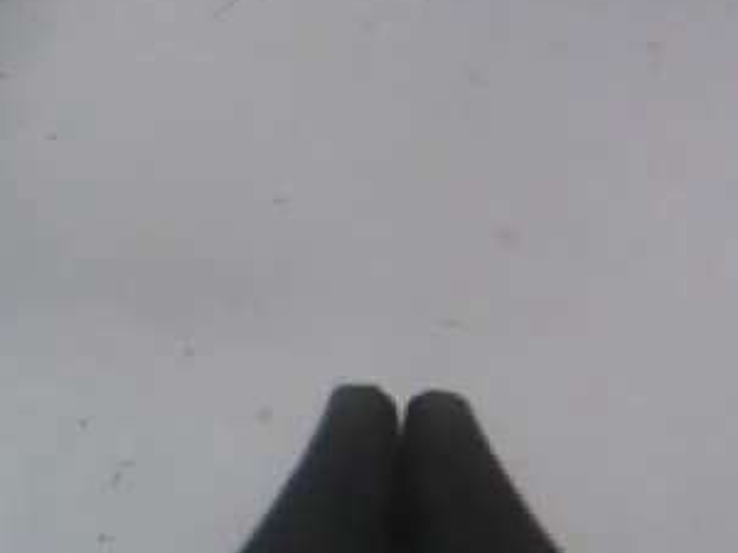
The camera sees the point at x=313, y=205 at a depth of thirty centimetres.
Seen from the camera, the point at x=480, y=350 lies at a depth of twenty-eight centimetres.
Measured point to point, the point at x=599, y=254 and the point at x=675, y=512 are six centimetres apart.
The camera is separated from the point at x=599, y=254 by twenty-eight centimetres.
